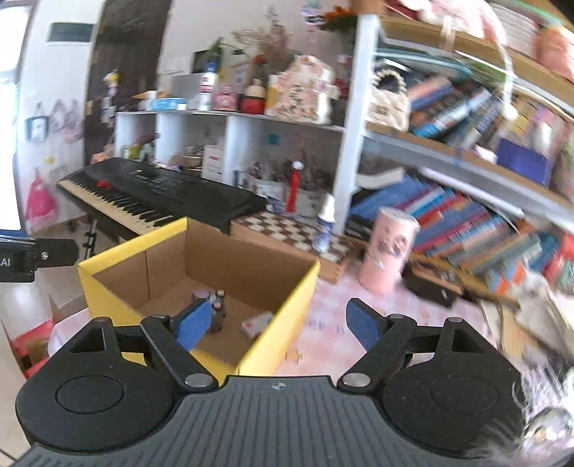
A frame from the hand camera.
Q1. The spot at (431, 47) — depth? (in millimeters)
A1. 472 mm.

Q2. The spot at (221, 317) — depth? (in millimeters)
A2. 364 mm.

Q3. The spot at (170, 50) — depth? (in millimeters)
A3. 1125 mm.

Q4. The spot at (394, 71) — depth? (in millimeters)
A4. 499 mm.

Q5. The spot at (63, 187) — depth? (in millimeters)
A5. 838 mm.

